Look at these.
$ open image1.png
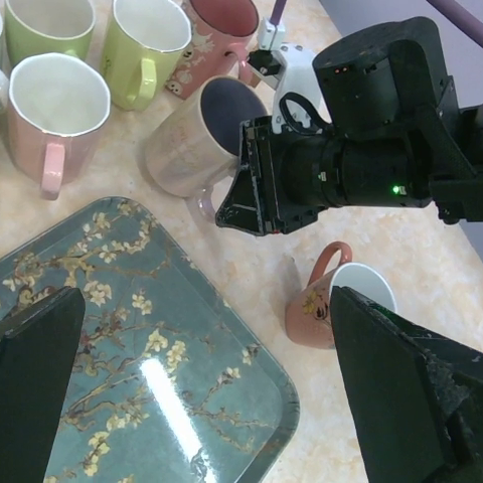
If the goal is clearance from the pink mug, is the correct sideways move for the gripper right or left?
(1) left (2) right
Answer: 2
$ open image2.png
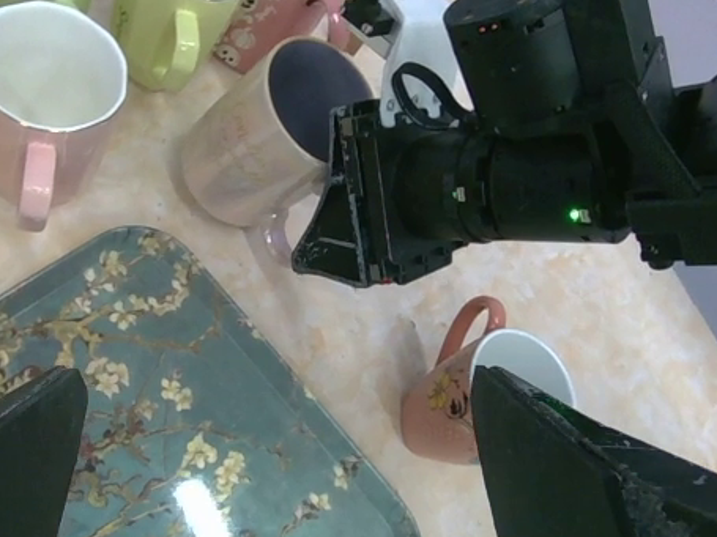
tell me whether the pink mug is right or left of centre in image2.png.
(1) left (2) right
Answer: 1
